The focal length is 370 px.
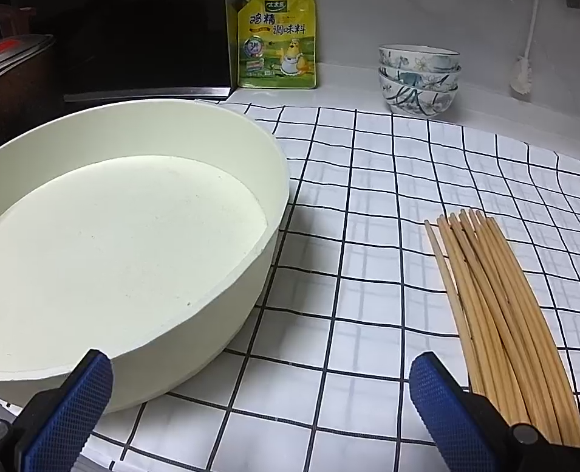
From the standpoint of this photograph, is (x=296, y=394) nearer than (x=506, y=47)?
Yes

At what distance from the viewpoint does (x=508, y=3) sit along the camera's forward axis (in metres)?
0.429

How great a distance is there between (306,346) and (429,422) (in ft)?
0.435

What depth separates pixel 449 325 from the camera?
0.771ft

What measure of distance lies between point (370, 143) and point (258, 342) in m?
0.284

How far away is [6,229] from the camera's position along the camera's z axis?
259mm

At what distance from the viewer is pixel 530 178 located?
39.2 centimetres

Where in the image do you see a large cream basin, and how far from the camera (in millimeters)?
(91, 249), 245 millimeters

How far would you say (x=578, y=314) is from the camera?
239 mm

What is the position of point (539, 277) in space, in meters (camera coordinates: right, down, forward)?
(0.219, 0.034, 0.270)

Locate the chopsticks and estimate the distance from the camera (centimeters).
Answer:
[499, 310], 23.7 centimeters

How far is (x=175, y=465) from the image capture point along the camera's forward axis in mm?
155

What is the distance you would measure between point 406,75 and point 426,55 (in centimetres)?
4.0

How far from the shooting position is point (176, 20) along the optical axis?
480 millimetres

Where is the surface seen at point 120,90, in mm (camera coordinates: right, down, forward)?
(-291, -257, 566)

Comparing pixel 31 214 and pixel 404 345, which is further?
pixel 31 214

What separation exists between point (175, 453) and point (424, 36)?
615mm

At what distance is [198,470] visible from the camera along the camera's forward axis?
0.505 ft

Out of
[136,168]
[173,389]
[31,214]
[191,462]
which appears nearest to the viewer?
[191,462]
